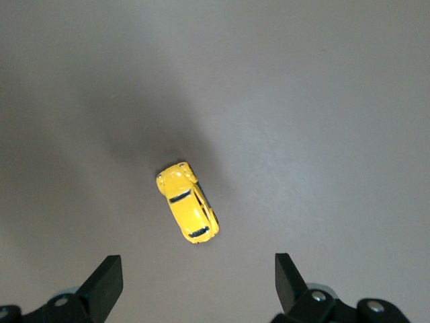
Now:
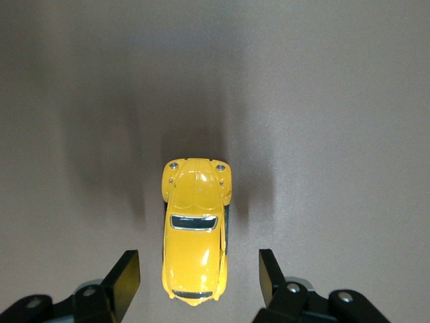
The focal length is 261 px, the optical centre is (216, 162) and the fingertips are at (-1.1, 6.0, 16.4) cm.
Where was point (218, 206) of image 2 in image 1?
[188, 183]
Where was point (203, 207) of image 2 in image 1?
[182, 187]
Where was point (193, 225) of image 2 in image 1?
[181, 198]
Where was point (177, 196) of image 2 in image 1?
[167, 189]
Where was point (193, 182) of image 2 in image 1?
[172, 178]
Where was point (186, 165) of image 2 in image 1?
[165, 172]
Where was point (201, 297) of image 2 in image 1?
[205, 231]
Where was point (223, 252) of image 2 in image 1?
[203, 204]
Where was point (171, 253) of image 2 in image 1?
[178, 216]
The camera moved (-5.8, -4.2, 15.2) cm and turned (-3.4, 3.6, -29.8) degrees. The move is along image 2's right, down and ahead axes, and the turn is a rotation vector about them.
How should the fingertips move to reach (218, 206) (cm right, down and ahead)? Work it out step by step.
Match in image 1: (188, 183)
Lens distortion: small
Corrected for the turn = (188, 183) rotated by (3.4, -3.6, 29.8) degrees = (169, 147)
Parallax in y = 147 - 206 = -59 px
Pixels from centre = 147 - 162 = -15 px
Depth = (focal length × move down - pixels from centre × move ahead) / parallax = (261 × (-4.2) - (-15) × 15.2) / (-59) = (-1096.2 - (-228)) / (-59) = -868.2 / (-59) = 14.7 cm
Right of the camera = (x - centre x) × depth / focal length = (218 - 216) × 14.7 / 261 = 0.1 cm
Down from the camera = (y - centre y) × depth / focal length = (206 - 162) × 14.7 / 261 = 2.5 cm
Offset = (right, down, depth) - fingertips = (0.1, 2.5, 14.7) - (-1.1, 6.0, 16.4) = (1.2, -3.5, -1.7) cm
Between the fingers? no
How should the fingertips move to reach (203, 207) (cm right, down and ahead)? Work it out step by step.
Match in image 1: (182, 187)
Lens distortion: small
Corrected for the turn = (182, 187) rotated by (3.4, -3.6, 29.8) degrees = (162, 148)
Parallax in y = 148 - 207 = -59 px
Pixels from centre = 148 - 162 = -14 px
Depth = (focal length × move down - pixels from centre × move ahead) / parallax = (261 × (-4.2) - (-14) × 15.2) / (-59) = (-1096.2 - (-212.8)) / (-59) = -883.4 / (-59) = 15.0 cm
Right of the camera = (x - centre x) × depth / focal length = (203 - 216) × 15.0 / 261 = -0.7 cm
Down from the camera = (y - centre y) × depth / focal length = (207 - 162) × 15.0 / 261 = 2.6 cm
Offset = (right, down, depth) - fingertips = (-0.7, 2.6, 15.0) - (-1.1, 6.0, 16.4) = (0.4, -3.4, -1.4) cm
Between the fingers? no
